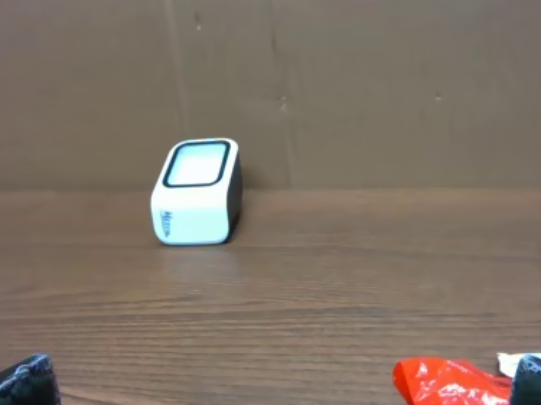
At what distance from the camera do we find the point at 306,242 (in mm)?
515

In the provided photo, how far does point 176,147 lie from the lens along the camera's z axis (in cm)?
59.3

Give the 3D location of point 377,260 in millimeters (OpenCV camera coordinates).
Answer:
(107, 58, 465)

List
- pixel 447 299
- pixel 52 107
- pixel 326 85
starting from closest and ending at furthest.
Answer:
pixel 447 299
pixel 326 85
pixel 52 107

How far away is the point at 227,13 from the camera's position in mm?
585

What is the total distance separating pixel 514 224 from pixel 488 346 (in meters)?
0.204

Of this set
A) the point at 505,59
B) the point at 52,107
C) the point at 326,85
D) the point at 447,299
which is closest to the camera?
the point at 447,299

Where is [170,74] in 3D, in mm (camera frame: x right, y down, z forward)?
(-134, -174, 640)

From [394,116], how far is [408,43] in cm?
8.7

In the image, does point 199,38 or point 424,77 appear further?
point 199,38

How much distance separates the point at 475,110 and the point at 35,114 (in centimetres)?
63.1

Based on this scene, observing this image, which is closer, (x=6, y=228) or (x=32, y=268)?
(x=32, y=268)

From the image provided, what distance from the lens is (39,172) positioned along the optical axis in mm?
774

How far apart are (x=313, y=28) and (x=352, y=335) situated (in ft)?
1.219

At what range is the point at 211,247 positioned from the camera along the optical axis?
0.531 meters

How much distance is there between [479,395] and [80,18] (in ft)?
2.127

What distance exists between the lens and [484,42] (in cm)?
52.2

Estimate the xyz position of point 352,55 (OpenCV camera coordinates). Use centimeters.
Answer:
(10.0, -17.8, 56.6)

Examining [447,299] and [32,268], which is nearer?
[447,299]

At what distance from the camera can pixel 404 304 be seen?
396 mm

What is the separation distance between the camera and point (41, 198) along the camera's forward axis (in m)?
0.739

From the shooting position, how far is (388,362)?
0.340 meters

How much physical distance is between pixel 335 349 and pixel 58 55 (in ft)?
1.880
